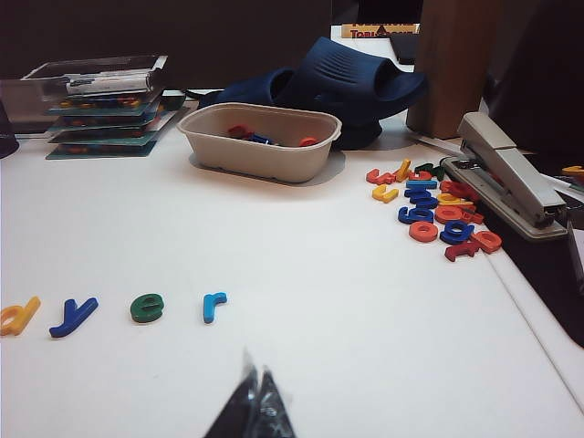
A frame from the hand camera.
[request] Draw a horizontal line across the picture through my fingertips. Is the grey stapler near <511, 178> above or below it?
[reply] The grey stapler near <511, 178> appears above the fingertips in the picture.
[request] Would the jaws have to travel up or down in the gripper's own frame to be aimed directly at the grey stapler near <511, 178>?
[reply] Move down.
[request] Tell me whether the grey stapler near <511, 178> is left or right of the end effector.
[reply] Confirmed: right.
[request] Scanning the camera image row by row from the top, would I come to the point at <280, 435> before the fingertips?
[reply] No.
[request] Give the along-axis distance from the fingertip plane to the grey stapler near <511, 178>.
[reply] Roughly 11.2in ahead of the tips.
